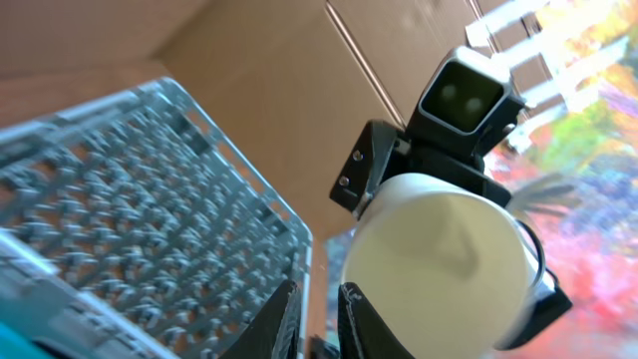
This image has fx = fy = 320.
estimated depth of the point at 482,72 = 19.7 centimetres
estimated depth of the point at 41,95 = 51.1 centimetres
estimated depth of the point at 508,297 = 12.0 centimetres
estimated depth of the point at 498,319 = 12.3 centimetres
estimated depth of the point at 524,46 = 85.8 centimetres
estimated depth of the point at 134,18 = 61.5 centimetres
